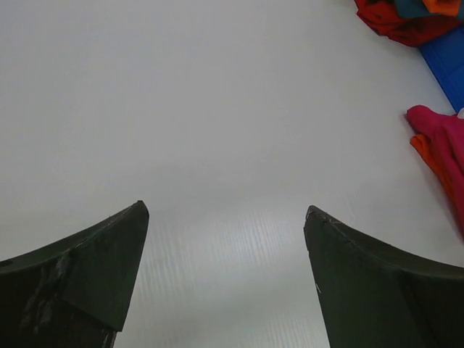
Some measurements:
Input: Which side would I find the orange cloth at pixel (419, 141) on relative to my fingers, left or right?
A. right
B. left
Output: A. right
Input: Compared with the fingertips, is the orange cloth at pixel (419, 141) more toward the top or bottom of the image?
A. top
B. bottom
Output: A. top
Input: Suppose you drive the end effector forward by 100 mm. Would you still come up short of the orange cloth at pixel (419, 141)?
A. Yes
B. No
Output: A. Yes
